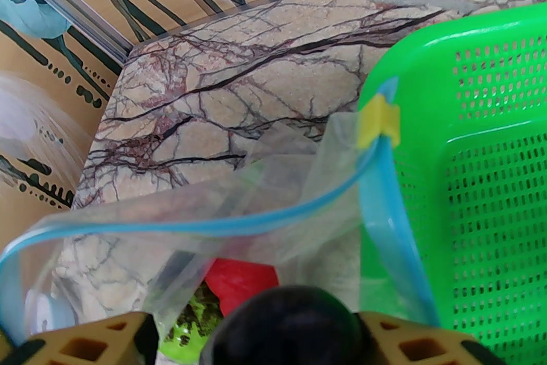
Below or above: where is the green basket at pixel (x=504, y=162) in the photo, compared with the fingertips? above
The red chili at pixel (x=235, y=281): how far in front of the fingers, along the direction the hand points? 94 mm
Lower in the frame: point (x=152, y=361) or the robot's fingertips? point (x=152, y=361)
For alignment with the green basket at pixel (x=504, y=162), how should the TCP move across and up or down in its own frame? 188 mm to the right, 34 mm down
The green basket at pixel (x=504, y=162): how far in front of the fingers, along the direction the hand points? 122 mm
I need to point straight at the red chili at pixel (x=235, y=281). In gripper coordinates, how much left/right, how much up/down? 15 mm to the left, 107 mm down
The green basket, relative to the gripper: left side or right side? right
